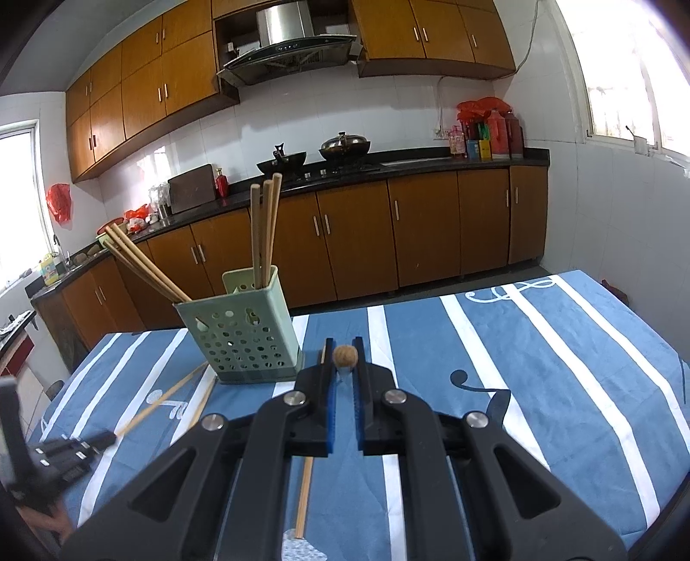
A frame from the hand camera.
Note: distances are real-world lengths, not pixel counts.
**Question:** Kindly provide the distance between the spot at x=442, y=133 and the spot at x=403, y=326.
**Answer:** 1.84 m

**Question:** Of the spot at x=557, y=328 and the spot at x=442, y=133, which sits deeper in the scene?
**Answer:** the spot at x=442, y=133

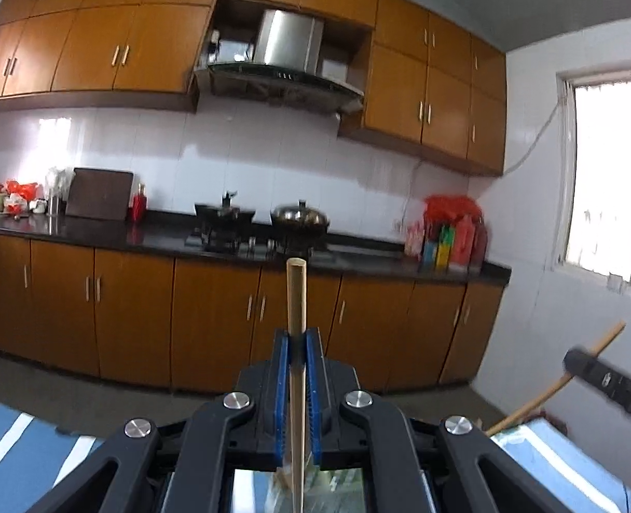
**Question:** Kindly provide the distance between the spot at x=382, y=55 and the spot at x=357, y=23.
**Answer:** 0.24 m

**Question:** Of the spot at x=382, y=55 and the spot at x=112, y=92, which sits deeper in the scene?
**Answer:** the spot at x=382, y=55

